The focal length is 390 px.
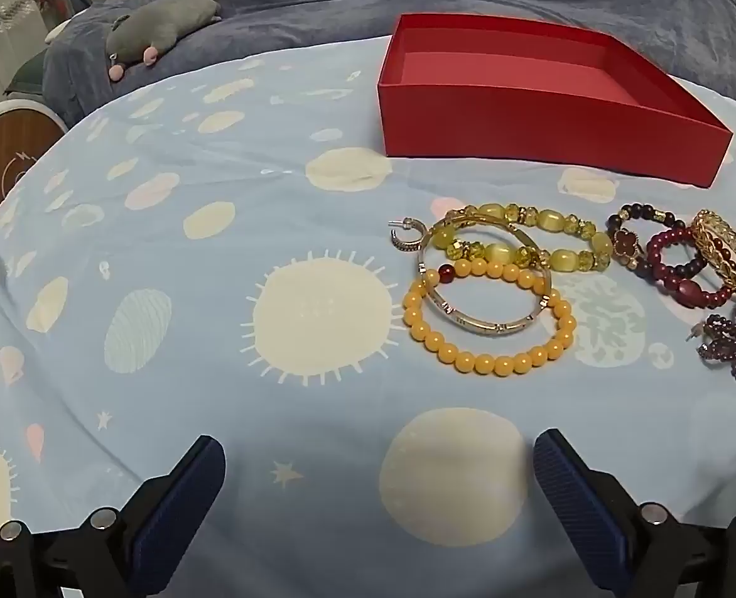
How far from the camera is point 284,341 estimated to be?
15.5cm

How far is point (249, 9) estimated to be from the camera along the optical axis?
104.6 centimetres

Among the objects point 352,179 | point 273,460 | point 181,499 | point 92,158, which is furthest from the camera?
point 92,158

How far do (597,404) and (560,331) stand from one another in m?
0.033

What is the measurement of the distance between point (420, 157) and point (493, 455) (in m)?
0.177

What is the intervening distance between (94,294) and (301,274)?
134 millimetres

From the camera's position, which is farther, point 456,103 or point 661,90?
point 661,90

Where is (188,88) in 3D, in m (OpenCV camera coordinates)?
(-0.231, -0.275, 0.407)

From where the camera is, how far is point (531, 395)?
0.128 metres

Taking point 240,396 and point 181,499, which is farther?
point 240,396

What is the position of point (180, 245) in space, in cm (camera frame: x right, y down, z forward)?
(-10.7, -3.2, 20.2)

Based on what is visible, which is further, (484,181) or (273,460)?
(484,181)

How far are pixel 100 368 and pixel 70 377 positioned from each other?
0.024m

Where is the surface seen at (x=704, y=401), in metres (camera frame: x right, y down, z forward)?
(0.141, 0.040, 0.111)

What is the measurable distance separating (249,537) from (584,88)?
1.384 ft

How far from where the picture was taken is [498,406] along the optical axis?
0.417 ft

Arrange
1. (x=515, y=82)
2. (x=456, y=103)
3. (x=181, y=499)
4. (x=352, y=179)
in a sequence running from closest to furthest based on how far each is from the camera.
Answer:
1. (x=181, y=499)
2. (x=456, y=103)
3. (x=352, y=179)
4. (x=515, y=82)

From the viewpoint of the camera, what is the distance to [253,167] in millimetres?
241

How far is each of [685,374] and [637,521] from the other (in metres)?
0.102

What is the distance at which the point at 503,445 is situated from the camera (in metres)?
0.118

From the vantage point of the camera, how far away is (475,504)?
108 mm

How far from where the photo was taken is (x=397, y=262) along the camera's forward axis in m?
0.174

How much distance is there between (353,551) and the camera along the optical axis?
103 mm
